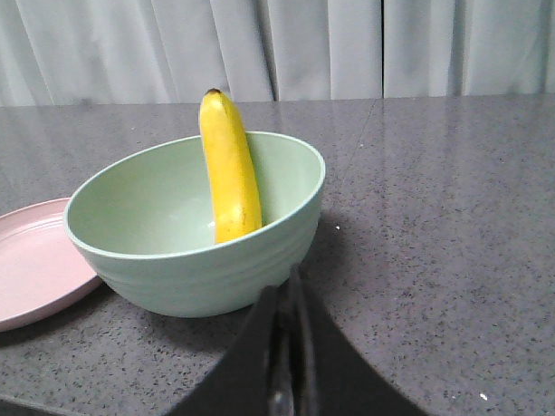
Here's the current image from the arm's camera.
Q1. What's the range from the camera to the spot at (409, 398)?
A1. 27.3 cm

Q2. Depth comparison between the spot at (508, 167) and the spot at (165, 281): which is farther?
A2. the spot at (508, 167)

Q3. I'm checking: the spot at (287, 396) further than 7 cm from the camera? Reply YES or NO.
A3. YES

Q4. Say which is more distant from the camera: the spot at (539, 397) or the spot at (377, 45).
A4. the spot at (377, 45)

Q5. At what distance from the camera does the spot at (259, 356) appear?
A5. 8.0 cm

